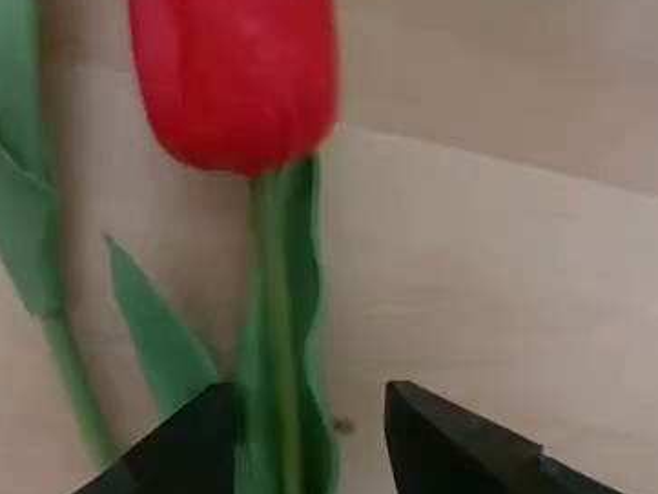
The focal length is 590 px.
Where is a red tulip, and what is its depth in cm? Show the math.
Pixel: (232, 31)
Edge pixels: (139, 76), (336, 76)
Span in pixels = 336 - 139 = 197 px
Physical span ≈ 2.9 cm
Distance = focal length × physical span / span in pixels = 590 × 2.9 / 197 = 8.7 cm
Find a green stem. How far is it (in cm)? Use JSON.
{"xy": [268, 188], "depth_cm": 10.3}
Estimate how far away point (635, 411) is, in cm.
12.0
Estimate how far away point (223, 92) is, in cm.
8.2
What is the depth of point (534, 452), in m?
0.074
